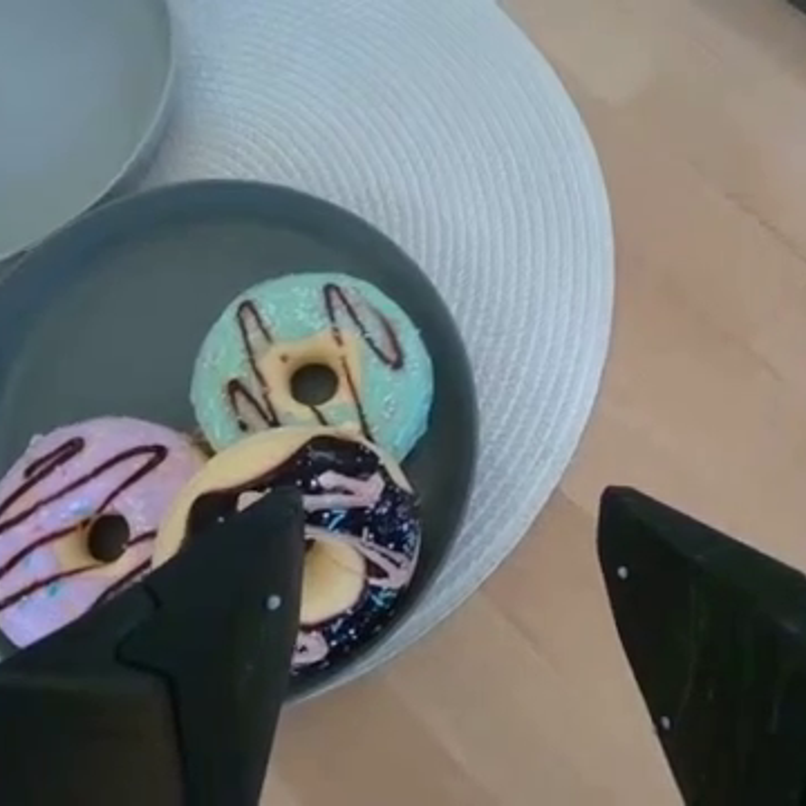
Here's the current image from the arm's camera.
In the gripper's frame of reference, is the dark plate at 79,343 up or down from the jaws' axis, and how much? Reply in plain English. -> The gripper's vertical error to the dark plate at 79,343, expressed in its own frame, is 0.021m down.
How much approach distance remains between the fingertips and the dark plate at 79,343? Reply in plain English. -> Along the tool axis, the dark plate sits beyond the tool tip by 0.176m.
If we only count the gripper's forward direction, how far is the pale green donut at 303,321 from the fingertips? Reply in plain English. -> Looking down the gripper's axis, the fingertips are behind the pale green donut at 303,321 by 0.150m.
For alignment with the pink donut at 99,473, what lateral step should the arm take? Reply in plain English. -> Relative to the jaws, the side-to-side position of the pink donut at 99,473 is 0.108m left.
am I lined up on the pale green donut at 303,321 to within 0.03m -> no
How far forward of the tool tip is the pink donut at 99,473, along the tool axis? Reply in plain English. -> Only counting the approach direction, the pink donut at 99,473 is forward of the fingertip plane by 0.117m.
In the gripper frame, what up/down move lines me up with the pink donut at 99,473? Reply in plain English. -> In the end effector's frame, the vertical correction needed to align with the pink donut at 99,473 is 0.048m down.
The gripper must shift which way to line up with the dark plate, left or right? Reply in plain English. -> Horizontally, the dark plate is offset from the gripper to the left.
